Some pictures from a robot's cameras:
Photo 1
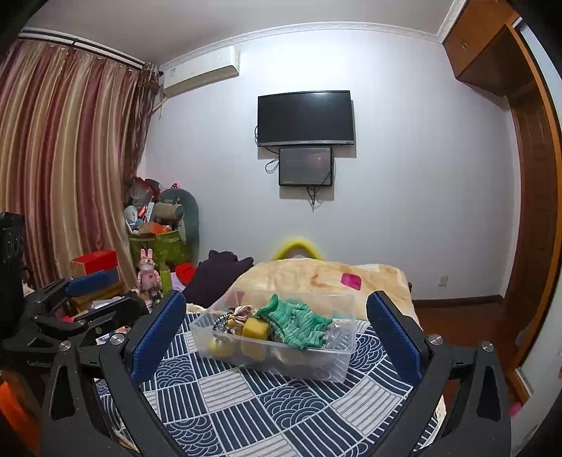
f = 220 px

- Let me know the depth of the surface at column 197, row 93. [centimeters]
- Estimated at 170.2 cm.
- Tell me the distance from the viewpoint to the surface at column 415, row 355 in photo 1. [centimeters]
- Depth: 5.9 cm.
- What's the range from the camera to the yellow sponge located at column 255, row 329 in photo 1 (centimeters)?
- It's 28.5 cm away.
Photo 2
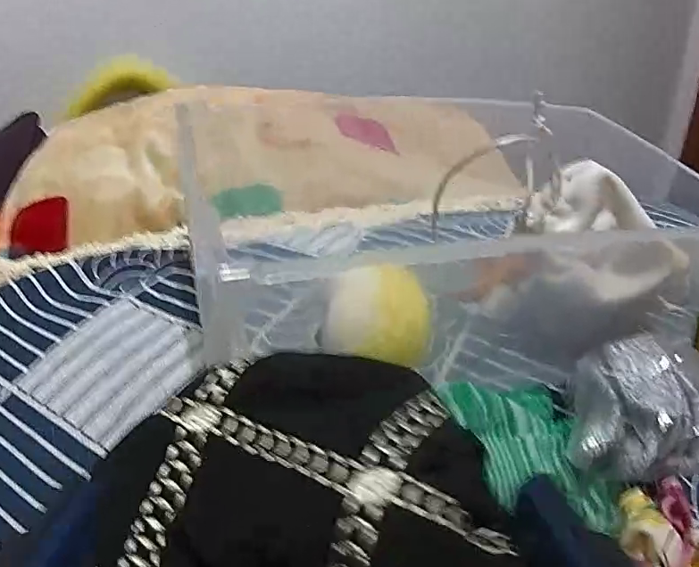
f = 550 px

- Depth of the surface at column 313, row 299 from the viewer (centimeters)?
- Roughly 14.6 cm.
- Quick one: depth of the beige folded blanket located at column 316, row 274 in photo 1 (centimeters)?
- Looks like 85.7 cm.
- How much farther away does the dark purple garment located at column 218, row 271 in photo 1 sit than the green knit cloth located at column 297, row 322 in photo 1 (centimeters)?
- Approximately 64.2 cm.
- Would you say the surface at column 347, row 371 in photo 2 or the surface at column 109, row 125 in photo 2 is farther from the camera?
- It would be the surface at column 109, row 125 in photo 2.
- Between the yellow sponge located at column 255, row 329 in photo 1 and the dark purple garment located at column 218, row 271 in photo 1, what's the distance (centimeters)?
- Around 67.8 cm.
